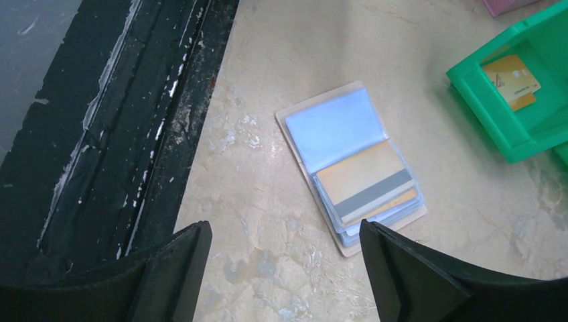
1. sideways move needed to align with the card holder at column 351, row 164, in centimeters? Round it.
Estimate: 7 centimeters to the right.
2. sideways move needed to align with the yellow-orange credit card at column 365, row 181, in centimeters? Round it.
Estimate: 8 centimeters to the right.
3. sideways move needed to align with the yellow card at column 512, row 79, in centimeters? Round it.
Estimate: 28 centimeters to the right.
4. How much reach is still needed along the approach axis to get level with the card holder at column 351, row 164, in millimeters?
126 millimeters forward.
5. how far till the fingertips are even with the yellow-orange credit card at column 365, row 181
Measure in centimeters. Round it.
Looks like 11 centimeters.
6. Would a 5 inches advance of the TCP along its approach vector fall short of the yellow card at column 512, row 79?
Yes.
